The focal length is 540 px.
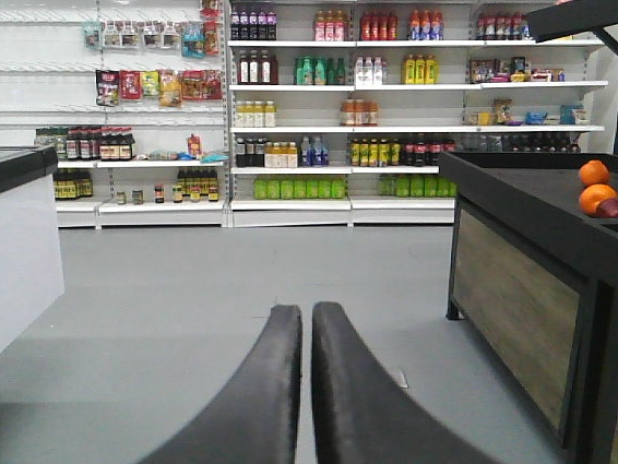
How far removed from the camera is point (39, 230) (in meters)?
1.67

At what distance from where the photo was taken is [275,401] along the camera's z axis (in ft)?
0.26

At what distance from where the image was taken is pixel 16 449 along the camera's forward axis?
158.2cm

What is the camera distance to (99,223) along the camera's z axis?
3.83m

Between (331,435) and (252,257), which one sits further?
(252,257)

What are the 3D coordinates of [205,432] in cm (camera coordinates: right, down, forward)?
(-1.3, 2.6, 7.1)

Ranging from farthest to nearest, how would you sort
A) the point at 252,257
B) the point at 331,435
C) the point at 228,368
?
the point at 252,257
the point at 228,368
the point at 331,435

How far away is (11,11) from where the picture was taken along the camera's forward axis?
3.81 metres

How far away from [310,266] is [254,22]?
177.3cm

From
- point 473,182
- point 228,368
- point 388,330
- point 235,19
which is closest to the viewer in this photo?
point 473,182

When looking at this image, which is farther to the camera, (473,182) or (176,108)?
(176,108)

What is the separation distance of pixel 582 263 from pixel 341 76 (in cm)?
302.4

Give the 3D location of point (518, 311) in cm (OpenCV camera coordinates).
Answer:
(64.5, 24.6, 170.4)

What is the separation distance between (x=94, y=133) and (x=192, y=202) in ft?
2.76

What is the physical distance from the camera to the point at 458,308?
2.29 meters

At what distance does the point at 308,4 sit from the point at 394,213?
63.89 inches

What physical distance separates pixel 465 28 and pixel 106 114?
271.7 cm

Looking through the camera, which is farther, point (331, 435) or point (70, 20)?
point (70, 20)

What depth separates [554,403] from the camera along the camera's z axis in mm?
1500

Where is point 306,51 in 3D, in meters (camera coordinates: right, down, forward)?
(-0.022, -1.323, 3.917)

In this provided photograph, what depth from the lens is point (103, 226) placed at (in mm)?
3865

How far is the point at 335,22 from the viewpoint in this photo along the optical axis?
3.71 metres

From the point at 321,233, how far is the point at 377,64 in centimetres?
124.8
